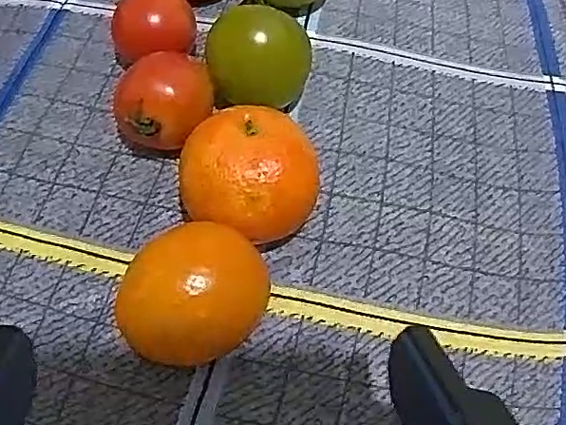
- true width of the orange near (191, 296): 0.039 metres
